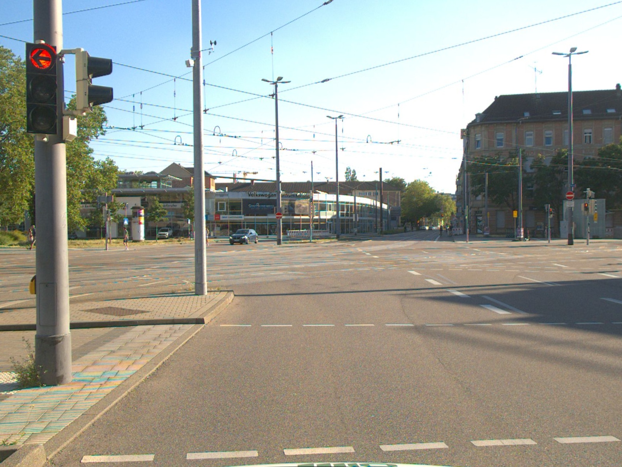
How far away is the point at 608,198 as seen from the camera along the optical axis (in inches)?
3105

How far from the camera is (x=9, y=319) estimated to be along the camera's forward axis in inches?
408

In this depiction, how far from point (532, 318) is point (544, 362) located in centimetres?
418

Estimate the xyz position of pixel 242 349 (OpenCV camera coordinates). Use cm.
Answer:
(-89, 144, 816)

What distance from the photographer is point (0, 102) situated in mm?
63289

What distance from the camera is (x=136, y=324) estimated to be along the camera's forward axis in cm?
1003

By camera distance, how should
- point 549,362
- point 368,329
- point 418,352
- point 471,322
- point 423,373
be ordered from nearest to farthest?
point 423,373 → point 549,362 → point 418,352 → point 368,329 → point 471,322

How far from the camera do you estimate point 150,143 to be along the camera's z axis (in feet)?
94.9

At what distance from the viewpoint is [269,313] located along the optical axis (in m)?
11.9

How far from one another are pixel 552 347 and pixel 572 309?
467 centimetres

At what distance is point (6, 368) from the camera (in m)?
6.99

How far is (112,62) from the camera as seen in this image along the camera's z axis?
629 cm

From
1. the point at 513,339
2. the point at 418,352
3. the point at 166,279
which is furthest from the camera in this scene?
the point at 166,279

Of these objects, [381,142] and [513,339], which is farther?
[381,142]

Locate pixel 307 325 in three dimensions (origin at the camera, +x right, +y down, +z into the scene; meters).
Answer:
(-0.05, 1.44, 10.39)

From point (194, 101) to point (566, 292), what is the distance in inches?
407

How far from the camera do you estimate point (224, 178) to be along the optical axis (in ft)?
183

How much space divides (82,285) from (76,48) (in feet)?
41.1

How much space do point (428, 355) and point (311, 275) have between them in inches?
496

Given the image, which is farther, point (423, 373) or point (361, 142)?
point (361, 142)

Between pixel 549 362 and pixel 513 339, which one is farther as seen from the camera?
pixel 513 339

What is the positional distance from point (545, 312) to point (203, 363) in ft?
25.5

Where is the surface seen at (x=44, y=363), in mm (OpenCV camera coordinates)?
(-2583, 1199, 6111)
